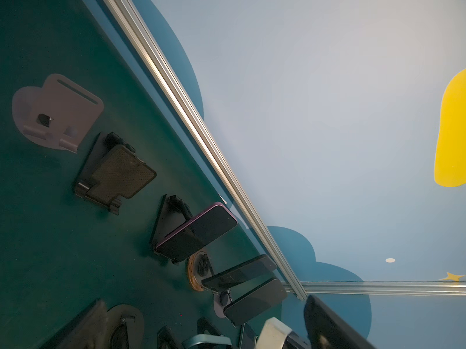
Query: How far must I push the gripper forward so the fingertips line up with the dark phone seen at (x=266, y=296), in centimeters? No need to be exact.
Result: about 24 cm
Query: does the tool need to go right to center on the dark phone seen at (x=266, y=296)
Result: yes
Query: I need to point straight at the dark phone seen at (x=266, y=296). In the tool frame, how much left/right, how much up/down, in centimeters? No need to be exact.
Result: 14 cm right, then 30 cm down
